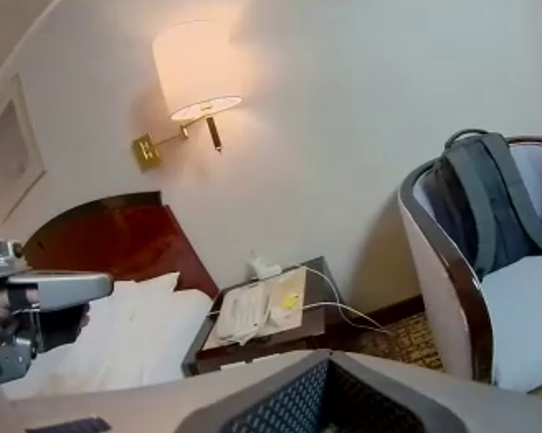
Question: From this vantage point, how far off is pixel [364, 171]? Answer in a sentence.
Answer: The distance from the camera to pixel [364, 171] comes out to 35.3 inches.

Question: In this picture, how far from the camera is pixel [456, 240]? Tell me briefly.
Answer: From the lens, pixel [456, 240] is about 25.6 inches away.

Question: Which is at a greater distance from the camera, pixel [336, 57] or pixel [519, 362]? Answer in a sentence.
Answer: Of the pair pixel [336, 57] and pixel [519, 362], the one farther out is pixel [336, 57].

Question: How far is pixel [280, 222] from where the picture was taken? Tell me briefly.
Answer: Pixel [280, 222] lies at roughly 40.2 inches from the camera.

Question: When you look at this photo, can you tell me which of the two, pixel [263, 65] or pixel [402, 298], is positioned farther away from the camera that took it? Answer in a sentence.
Answer: Of pixel [263, 65] and pixel [402, 298], the camera is farther from pixel [402, 298].

Question: How far is it from pixel [280, 222] over to pixel [456, 240]? Answer in a sentence.
Answer: The real-world distance between pixel [280, 222] and pixel [456, 240] is approximately 26.1 inches.

